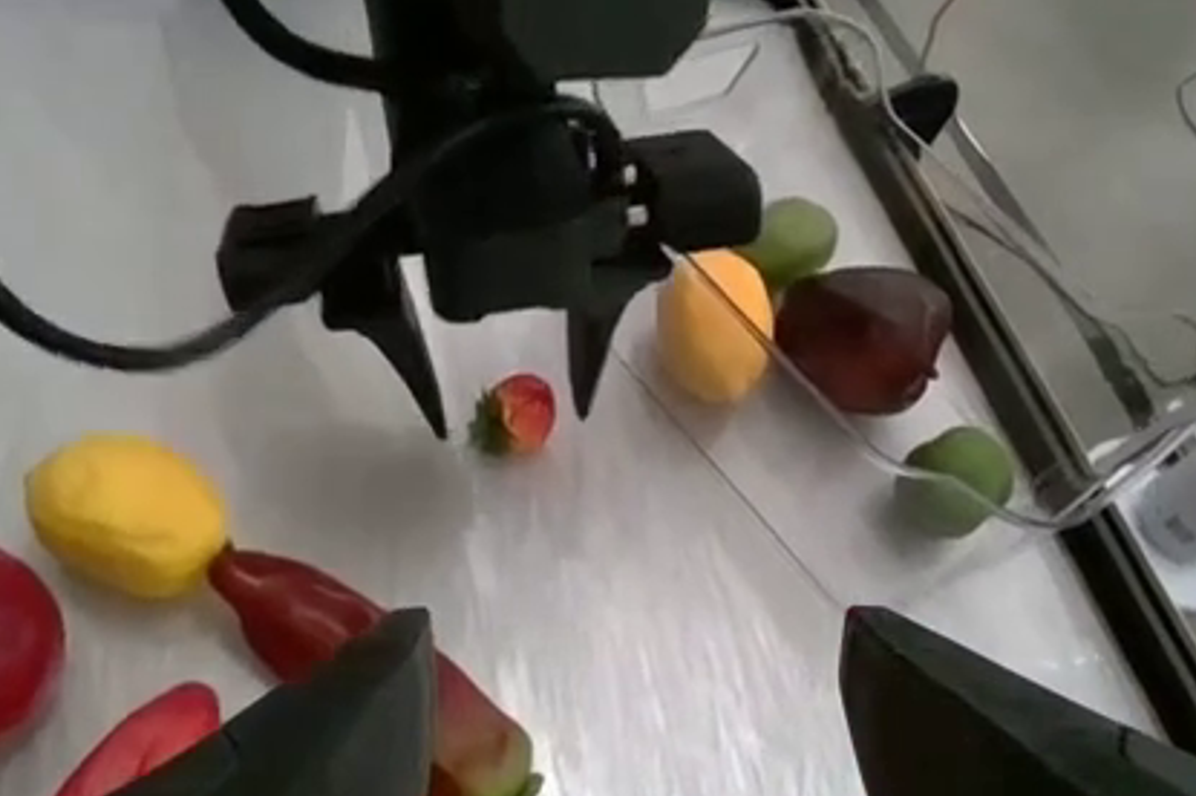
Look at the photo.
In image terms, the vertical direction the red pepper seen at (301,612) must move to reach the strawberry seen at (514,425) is up.
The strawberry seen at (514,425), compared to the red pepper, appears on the right side in the image.
